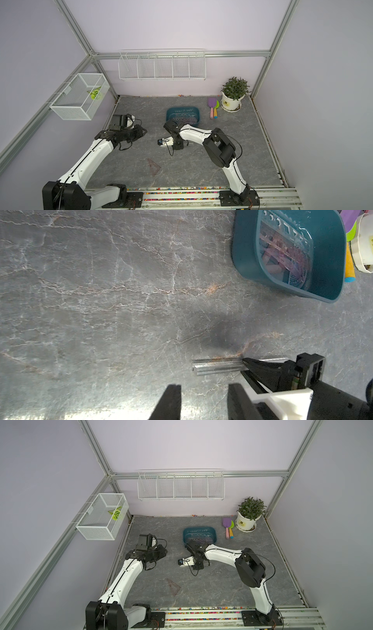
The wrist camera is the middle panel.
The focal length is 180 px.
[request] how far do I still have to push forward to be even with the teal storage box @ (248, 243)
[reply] about 18.1 cm
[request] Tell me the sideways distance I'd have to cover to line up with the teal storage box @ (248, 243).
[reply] right 6.4 cm
